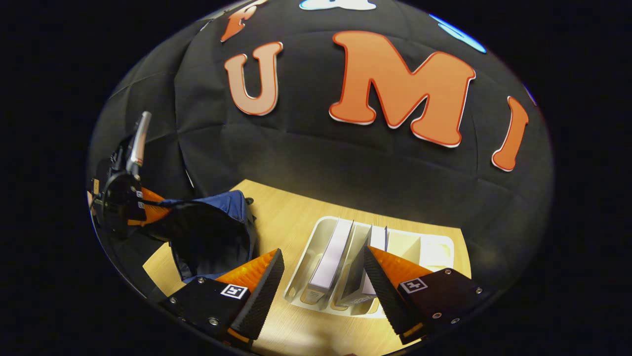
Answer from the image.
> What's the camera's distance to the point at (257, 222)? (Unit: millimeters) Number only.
555
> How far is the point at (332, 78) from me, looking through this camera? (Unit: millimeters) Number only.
336
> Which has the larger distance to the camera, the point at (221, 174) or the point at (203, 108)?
point at (221, 174)
